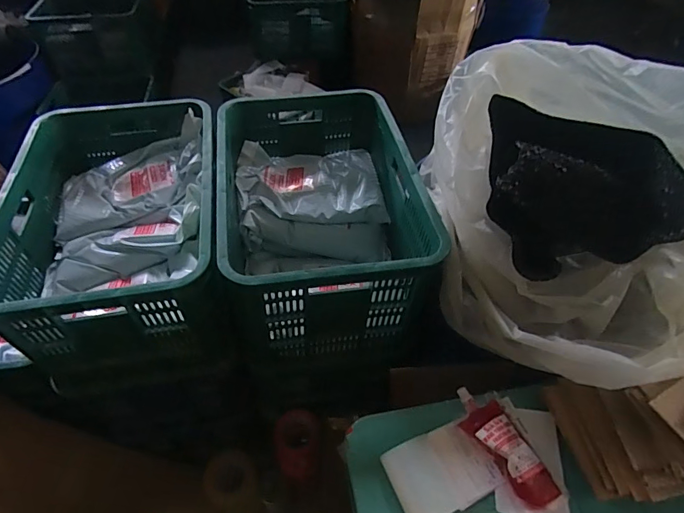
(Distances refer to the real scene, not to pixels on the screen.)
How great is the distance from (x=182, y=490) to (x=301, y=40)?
211.3cm

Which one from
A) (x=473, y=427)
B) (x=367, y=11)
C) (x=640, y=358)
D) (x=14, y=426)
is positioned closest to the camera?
(x=640, y=358)

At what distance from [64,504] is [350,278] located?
0.808m

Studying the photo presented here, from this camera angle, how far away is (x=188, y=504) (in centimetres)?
98.6

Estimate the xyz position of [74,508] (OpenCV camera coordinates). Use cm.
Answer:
(-57.7, 54.3, 85.8)

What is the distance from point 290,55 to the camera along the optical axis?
88.47 inches

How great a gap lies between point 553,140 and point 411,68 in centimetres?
162.1

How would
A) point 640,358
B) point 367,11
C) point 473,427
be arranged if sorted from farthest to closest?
point 367,11
point 473,427
point 640,358

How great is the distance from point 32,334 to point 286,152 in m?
0.655

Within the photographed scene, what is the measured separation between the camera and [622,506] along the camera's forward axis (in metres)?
0.614

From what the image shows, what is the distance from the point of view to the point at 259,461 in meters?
1.033

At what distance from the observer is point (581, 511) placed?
61.7 centimetres

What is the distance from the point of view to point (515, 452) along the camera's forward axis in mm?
623

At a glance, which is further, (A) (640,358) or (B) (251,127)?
(B) (251,127)

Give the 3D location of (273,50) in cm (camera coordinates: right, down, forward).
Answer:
(-37.1, -110.7, 222.0)

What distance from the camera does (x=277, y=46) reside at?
7.241ft

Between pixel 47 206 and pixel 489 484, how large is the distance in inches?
37.37

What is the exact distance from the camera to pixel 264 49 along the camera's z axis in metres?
2.206

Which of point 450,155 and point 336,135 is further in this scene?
point 336,135

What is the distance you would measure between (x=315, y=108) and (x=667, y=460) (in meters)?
0.885

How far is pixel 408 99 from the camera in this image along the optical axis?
2.301 m

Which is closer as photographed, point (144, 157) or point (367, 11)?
point (144, 157)

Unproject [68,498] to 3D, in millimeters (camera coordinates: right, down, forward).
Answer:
(-591, 520, 856)
